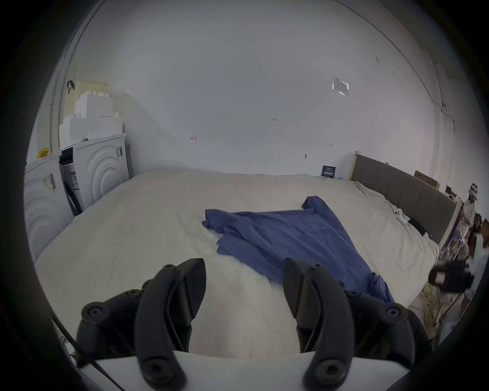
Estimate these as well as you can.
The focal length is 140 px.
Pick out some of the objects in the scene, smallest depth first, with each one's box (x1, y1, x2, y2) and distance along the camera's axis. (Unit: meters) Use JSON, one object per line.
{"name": "blue cloth", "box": [202, 196, 393, 302], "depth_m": 0.476}
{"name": "dark small box", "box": [321, 166, 336, 178], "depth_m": 1.318}

